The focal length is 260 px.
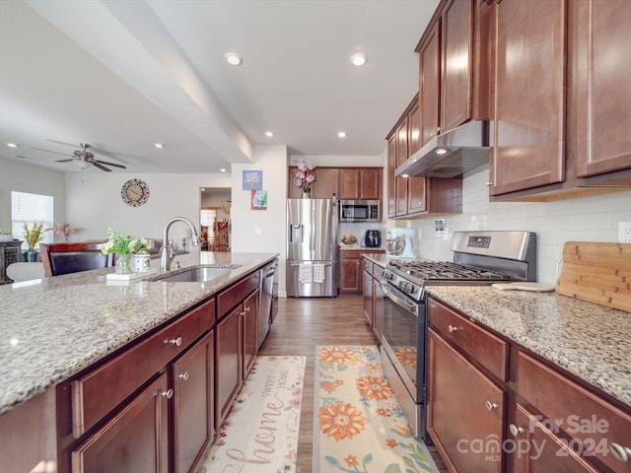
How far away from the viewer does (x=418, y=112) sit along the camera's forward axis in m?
2.21

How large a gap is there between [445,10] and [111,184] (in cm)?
774

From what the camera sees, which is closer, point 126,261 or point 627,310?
point 627,310

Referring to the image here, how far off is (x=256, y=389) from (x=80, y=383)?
1529 millimetres

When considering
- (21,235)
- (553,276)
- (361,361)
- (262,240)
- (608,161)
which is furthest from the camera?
(21,235)

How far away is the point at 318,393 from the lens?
72.3 inches

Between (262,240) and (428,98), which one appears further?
(262,240)

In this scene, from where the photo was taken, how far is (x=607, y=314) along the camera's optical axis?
875 mm

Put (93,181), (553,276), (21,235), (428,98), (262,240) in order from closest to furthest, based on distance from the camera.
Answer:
1. (553,276)
2. (428,98)
3. (262,240)
4. (21,235)
5. (93,181)

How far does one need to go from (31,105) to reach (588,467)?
5.07 m

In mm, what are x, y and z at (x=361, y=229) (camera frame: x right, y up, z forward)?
(876, 141, 4953)

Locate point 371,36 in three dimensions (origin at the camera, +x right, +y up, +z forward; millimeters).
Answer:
(406, 1457, 1893)

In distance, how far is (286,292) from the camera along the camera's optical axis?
14.5 ft

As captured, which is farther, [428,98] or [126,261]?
[428,98]

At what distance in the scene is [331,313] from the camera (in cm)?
354

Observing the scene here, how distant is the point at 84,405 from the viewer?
0.57m

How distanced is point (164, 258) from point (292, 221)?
2.72m

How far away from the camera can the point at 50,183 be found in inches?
242

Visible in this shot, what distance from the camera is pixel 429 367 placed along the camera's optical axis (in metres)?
1.31

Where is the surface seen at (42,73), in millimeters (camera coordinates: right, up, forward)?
(-2519, 1508, 2396)

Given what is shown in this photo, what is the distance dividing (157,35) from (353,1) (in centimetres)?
129

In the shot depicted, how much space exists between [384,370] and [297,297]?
8.13 feet

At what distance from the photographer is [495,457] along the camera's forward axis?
2.73 feet
